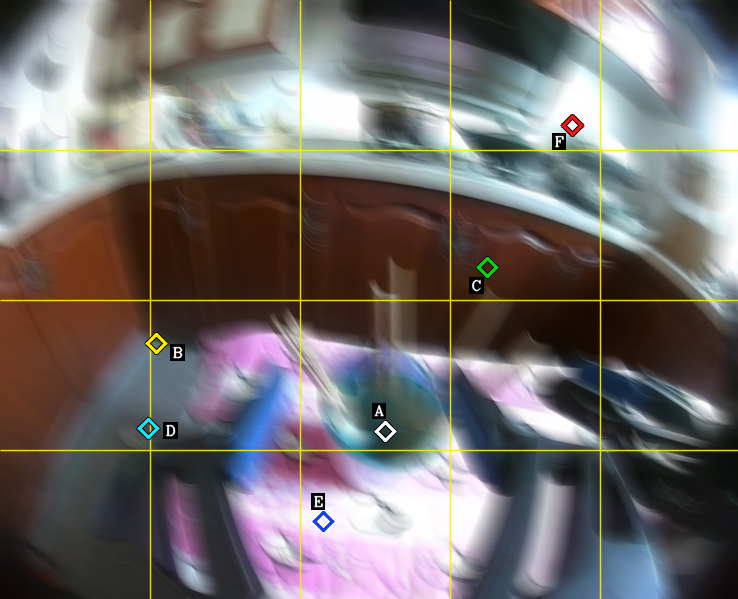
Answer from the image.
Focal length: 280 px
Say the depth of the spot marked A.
around 11.0 inches
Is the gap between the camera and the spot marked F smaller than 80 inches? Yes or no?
yes
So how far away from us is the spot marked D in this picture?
around 28.0 inches
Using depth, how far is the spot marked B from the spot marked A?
around 48.5 inches
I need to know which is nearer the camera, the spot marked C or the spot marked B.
the spot marked C
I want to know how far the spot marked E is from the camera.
around 9.5 inches
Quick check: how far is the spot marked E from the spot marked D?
around 34.7 inches
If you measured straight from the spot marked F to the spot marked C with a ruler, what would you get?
around 40.3 inches
